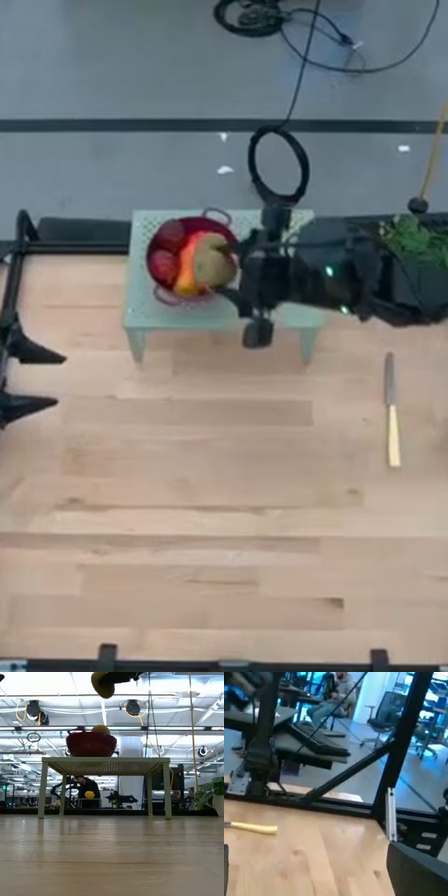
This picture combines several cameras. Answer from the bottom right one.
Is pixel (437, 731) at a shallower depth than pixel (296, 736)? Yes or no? No.
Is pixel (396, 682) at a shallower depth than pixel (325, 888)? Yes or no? No.
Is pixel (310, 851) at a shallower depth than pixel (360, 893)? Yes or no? No.
